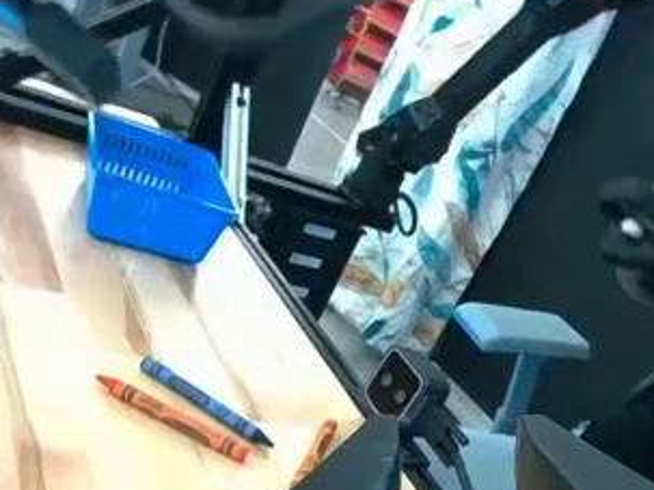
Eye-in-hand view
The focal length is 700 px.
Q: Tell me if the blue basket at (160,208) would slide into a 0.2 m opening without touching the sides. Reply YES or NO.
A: YES
